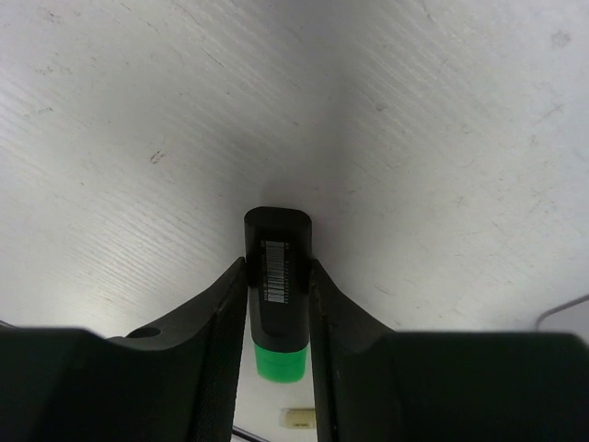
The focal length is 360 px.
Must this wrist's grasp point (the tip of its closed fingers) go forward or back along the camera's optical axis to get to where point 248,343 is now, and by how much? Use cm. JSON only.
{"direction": "forward", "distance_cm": 5.2}

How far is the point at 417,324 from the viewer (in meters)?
0.162

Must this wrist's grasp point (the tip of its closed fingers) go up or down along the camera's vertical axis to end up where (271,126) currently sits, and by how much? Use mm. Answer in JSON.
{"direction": "up", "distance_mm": 47}

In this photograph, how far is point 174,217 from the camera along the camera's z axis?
0.145m

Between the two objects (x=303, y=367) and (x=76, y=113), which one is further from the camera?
(x=303, y=367)

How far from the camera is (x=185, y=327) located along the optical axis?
79 mm

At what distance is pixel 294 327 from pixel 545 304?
99 mm

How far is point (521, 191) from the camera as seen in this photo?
110 millimetres

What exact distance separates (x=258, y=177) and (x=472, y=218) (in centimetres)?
7.3

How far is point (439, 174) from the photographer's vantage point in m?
0.111

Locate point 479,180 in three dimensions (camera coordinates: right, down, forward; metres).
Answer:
(0.057, -0.014, 0.110)

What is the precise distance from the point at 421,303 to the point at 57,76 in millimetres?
157

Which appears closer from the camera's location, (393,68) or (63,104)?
(393,68)

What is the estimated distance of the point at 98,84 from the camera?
112mm

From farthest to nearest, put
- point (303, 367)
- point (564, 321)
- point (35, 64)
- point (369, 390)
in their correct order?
1. point (303, 367)
2. point (564, 321)
3. point (35, 64)
4. point (369, 390)

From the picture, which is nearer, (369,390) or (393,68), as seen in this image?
(369,390)

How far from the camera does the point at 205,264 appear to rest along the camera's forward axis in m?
0.161

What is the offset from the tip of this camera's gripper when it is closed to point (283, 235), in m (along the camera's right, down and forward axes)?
(0.002, -0.013, -0.023)

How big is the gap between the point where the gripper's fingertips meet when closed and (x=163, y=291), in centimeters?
7.1

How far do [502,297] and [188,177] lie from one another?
12.9 cm

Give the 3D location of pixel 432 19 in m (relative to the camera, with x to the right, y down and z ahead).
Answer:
(0.033, -0.049, 0.085)

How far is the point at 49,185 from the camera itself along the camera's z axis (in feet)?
0.481

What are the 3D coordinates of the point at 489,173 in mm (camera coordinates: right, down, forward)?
(59, -16, 108)

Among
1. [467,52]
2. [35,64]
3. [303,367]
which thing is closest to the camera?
[467,52]

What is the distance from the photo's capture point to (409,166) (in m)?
0.111

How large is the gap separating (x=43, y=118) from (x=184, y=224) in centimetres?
6.1
